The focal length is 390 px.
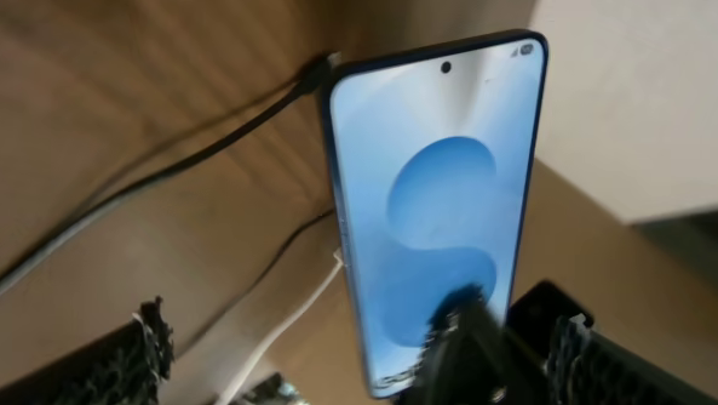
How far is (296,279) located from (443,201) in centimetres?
39.7

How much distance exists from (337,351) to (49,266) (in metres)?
0.851

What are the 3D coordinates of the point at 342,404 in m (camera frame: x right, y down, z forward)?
(-0.040, 0.471, 0.917)

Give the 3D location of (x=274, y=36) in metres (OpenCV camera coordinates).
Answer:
(-0.039, -0.076, 0.180)

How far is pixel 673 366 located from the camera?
0.759 m

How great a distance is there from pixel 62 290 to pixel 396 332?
161mm

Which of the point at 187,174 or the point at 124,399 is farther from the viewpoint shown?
the point at 187,174

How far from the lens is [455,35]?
348mm

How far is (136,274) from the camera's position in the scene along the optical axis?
0.750 ft

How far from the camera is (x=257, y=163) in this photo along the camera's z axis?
244mm

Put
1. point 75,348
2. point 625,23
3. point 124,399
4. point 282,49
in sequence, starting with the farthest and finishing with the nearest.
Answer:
point 625,23, point 75,348, point 282,49, point 124,399

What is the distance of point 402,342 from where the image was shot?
16.8cm

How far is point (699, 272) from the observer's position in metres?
0.780

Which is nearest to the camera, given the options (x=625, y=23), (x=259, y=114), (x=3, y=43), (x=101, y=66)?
(x=3, y=43)

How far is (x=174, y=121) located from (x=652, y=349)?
0.958 meters

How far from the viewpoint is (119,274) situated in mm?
215

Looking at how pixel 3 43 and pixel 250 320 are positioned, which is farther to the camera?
pixel 250 320

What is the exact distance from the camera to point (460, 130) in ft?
0.432

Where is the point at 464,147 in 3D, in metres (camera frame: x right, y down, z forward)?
(0.036, -0.019, 0.136)

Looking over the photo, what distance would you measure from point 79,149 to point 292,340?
2.347 feet

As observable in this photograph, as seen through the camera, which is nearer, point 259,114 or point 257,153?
point 259,114

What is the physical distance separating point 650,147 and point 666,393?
2.078 feet

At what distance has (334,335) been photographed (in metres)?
0.962
